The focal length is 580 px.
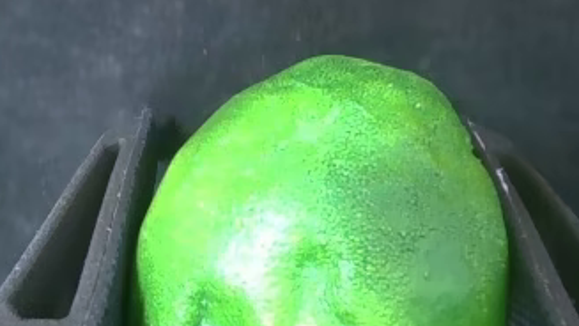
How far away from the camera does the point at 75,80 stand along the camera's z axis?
0.121m

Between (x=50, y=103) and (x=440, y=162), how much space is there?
3.24 inches

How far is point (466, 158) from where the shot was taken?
0.337ft

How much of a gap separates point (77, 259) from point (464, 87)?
84mm

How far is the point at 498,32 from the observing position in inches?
4.65

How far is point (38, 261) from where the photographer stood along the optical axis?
0.094 m

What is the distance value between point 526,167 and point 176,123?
72 millimetres

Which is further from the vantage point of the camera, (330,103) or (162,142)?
(162,142)

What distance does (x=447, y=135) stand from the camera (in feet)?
0.331

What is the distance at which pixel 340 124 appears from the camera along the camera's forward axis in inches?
3.61

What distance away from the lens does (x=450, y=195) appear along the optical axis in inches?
3.70

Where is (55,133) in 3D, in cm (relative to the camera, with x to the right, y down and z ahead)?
(-5.2, -0.6, 12.5)

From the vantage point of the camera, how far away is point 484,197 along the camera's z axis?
0.328 feet

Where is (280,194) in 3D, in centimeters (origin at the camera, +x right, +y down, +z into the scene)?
(-0.1, 0.5, 8.6)

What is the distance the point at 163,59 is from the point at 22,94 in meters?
0.033

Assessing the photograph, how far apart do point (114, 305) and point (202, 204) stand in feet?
0.072

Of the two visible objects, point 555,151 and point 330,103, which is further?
point 555,151

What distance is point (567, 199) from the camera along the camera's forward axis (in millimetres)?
128

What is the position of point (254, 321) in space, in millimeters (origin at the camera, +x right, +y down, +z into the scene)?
(-5, 23, 83)

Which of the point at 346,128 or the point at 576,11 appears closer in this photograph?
the point at 346,128

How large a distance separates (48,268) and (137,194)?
0.022 metres
